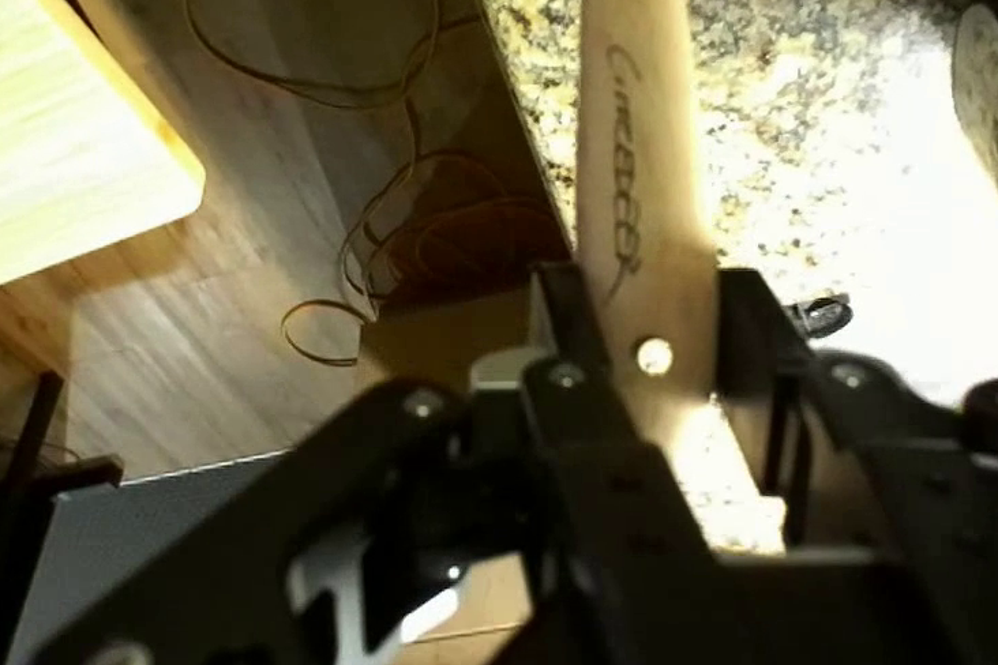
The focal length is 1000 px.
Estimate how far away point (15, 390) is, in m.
2.13
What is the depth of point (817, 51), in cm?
48.8
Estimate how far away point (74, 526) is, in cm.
248.9
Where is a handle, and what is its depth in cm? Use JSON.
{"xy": [630, 23], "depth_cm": 16.6}
